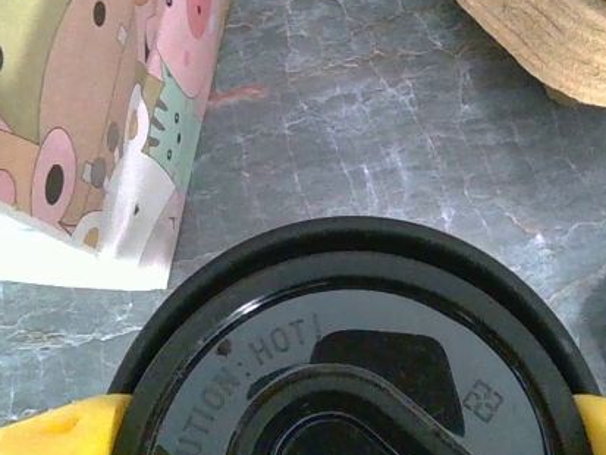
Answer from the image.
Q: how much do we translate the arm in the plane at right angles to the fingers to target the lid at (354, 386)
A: left 0.0 centimeters, up 1.3 centimeters
